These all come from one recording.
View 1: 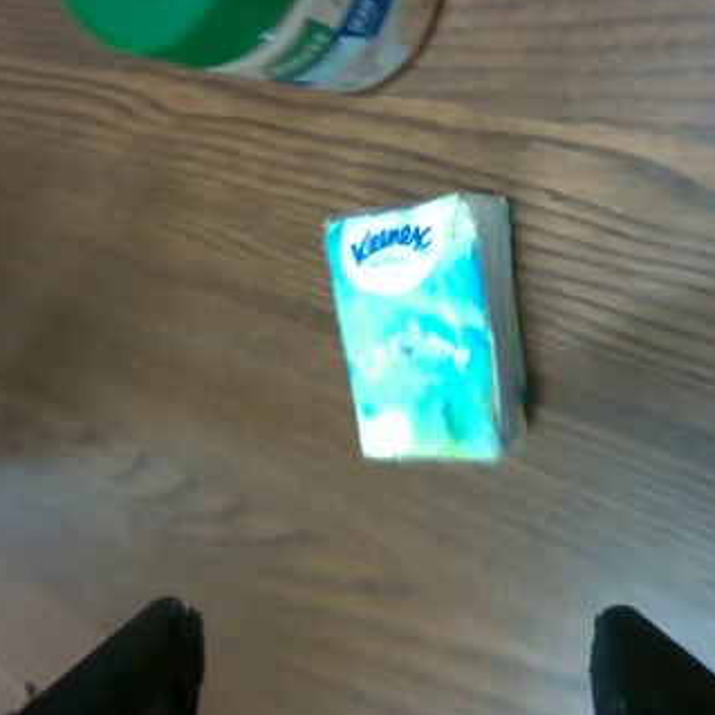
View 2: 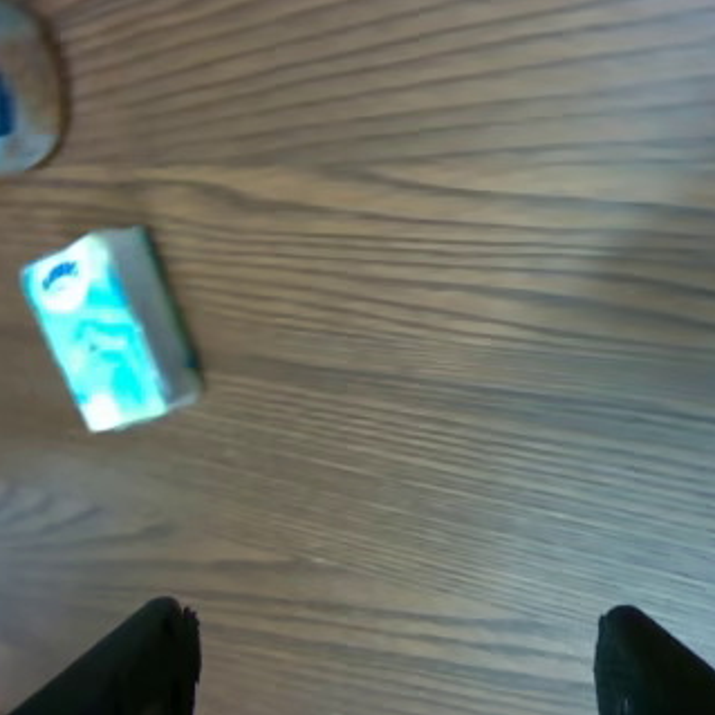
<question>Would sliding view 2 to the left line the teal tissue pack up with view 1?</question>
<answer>no</answer>
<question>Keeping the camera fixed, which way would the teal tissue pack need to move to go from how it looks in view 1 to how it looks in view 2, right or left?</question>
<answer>left</answer>
